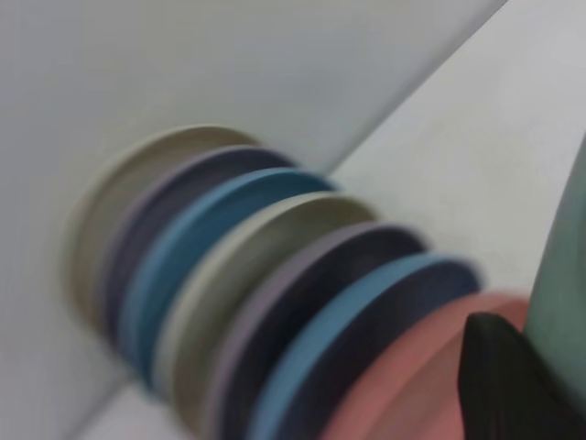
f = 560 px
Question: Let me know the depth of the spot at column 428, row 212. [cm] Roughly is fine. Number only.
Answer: 50

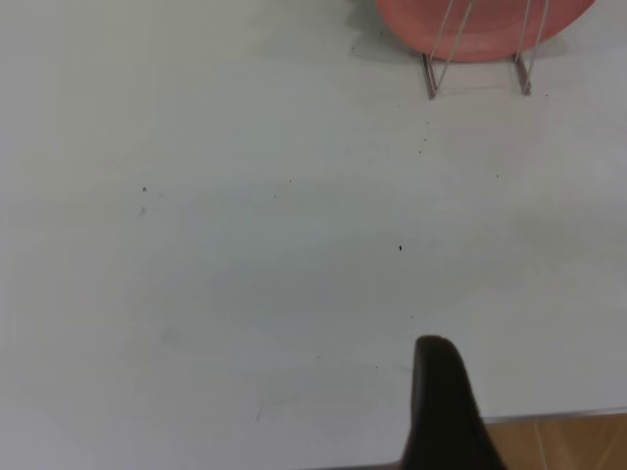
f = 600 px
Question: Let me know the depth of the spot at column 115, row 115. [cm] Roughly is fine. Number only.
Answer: 54

